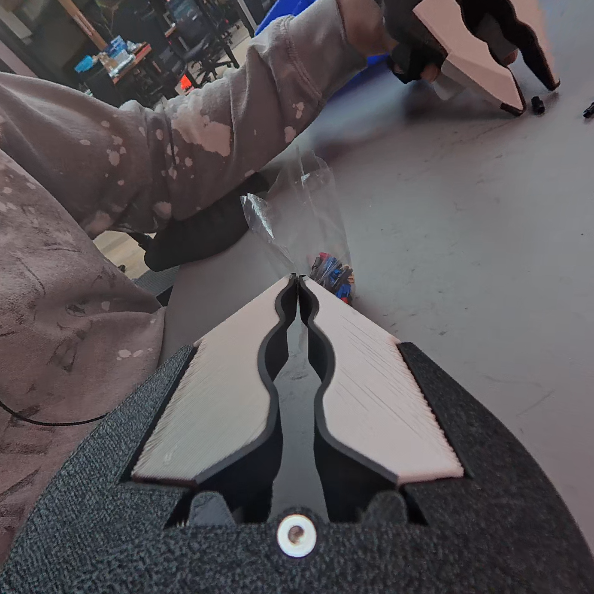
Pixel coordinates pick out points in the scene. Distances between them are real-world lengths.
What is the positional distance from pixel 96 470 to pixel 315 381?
149 mm

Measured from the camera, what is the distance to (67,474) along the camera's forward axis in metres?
0.063

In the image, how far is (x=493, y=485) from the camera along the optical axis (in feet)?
0.199

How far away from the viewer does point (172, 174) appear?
14.60 inches

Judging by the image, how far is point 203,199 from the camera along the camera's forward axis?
0.391 meters

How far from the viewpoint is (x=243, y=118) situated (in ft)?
1.118

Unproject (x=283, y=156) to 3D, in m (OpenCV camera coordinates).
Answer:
(-0.016, -0.172, 0.435)

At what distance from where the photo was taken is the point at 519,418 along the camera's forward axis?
13.8 cm

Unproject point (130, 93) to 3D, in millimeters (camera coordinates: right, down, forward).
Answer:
(-1818, -2203, 3916)

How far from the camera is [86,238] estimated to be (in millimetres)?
308

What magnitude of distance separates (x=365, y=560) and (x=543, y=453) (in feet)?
0.386

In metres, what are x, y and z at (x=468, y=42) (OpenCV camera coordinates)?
(0.116, -0.171, 0.242)

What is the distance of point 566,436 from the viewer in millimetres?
126

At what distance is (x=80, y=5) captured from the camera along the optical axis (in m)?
4.988

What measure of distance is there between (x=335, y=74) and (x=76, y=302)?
0.299 meters
